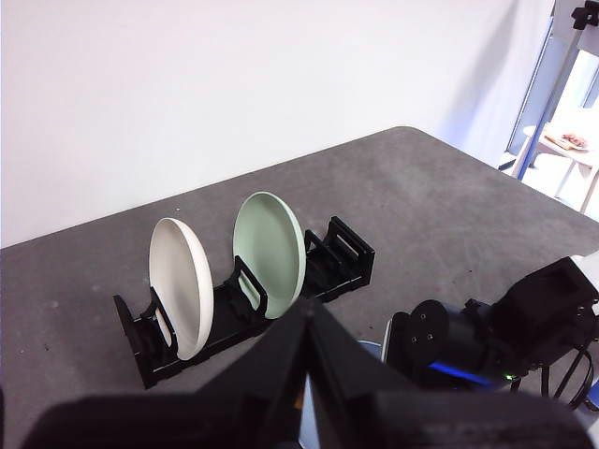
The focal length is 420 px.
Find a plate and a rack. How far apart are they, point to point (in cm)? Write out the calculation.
Plate: pixel (180, 268), depth ≈ 63.2 cm
Rack: pixel (340, 259), depth ≈ 77.3 cm
Offset in the image plane ≈ 24.9 cm
Depth offset = 77.3 - 63.2 = 14.1 cm
Total distance = √(offset in the image plane² + depth offset²) = √(24.9² + 14.1²) = 28.6 cm
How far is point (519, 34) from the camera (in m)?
1.358
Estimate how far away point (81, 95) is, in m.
0.725
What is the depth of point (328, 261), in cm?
77.0
